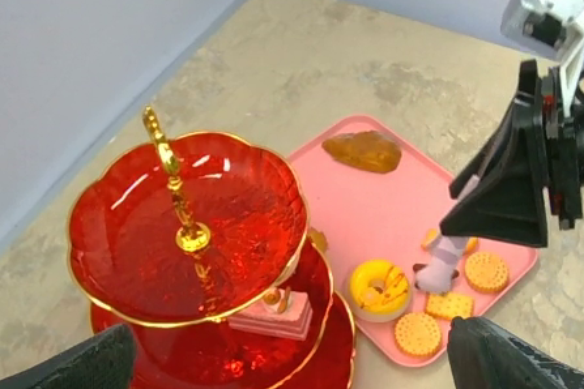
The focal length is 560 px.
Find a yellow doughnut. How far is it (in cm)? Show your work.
Pixel: (380, 293)
Edge pixels: (348, 291), (410, 291)
Span in the image = 410 - 348 = 62 px
True span ≈ 6.4 cm
Depth = focal length × true span / span in the image = 560 × 6.4 / 62 = 57.8 cm
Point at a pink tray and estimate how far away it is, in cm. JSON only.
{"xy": [376, 210], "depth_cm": 66.6}
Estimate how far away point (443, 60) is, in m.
0.814
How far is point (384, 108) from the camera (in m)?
0.764
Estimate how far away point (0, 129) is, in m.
0.636
